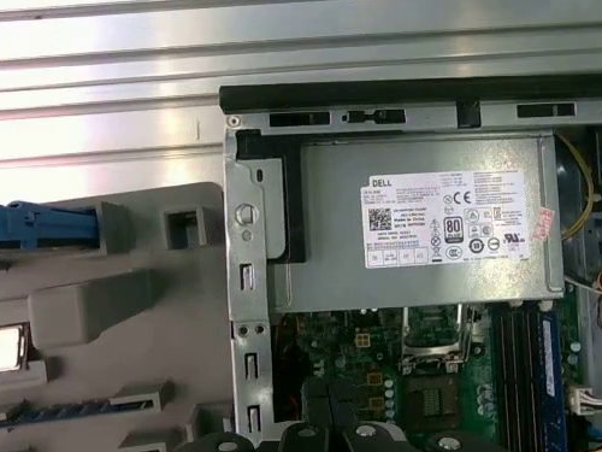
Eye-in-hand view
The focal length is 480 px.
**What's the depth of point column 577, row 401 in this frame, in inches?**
Roughly 13.5 in.

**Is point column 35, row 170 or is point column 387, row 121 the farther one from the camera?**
Point column 35, row 170 is further.

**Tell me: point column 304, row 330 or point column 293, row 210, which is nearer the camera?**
Point column 293, row 210 is closer.

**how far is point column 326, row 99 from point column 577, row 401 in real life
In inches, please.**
Approximately 11.5 in.

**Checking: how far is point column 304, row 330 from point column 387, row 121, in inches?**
7.7 in or so.

